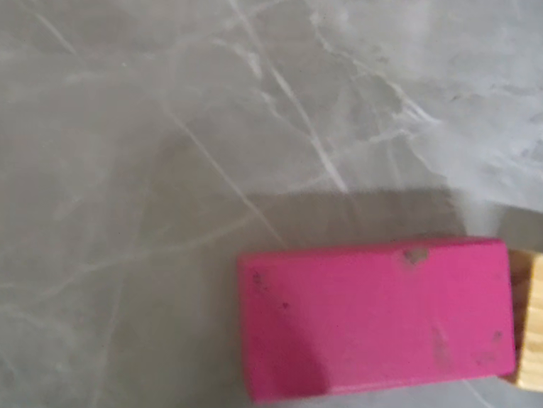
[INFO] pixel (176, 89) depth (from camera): 11.2 centimeters
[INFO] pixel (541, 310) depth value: 11.4 centimeters
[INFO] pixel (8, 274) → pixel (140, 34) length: 6.0 centimeters
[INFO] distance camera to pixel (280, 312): 10.2 centimeters
